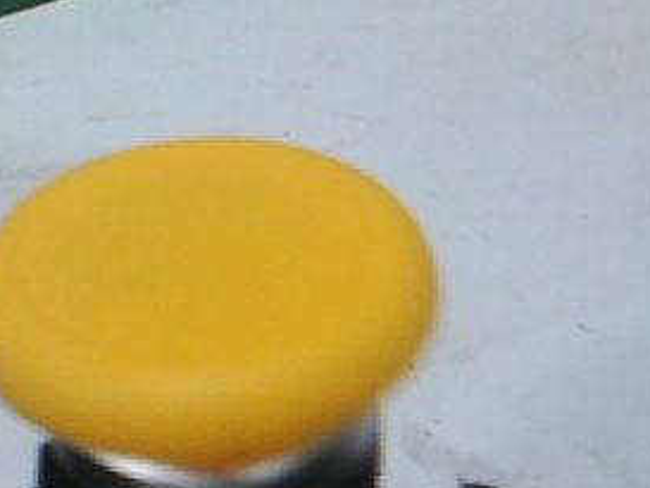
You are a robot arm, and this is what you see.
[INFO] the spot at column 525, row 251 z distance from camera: 0.212 metres
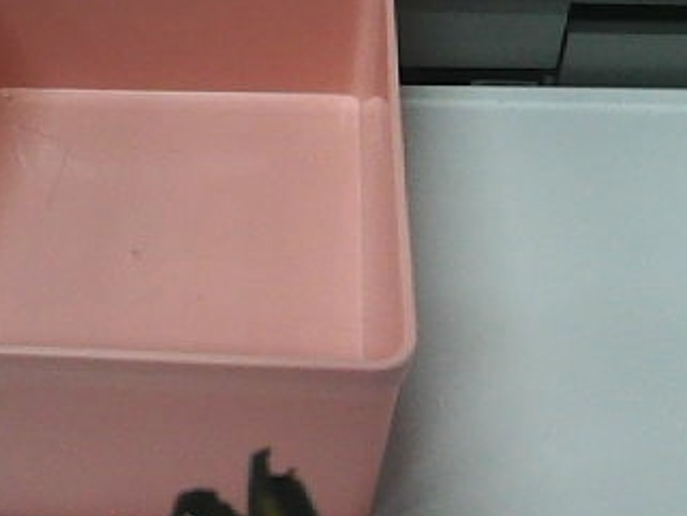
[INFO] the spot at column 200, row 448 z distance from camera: 0.356 metres
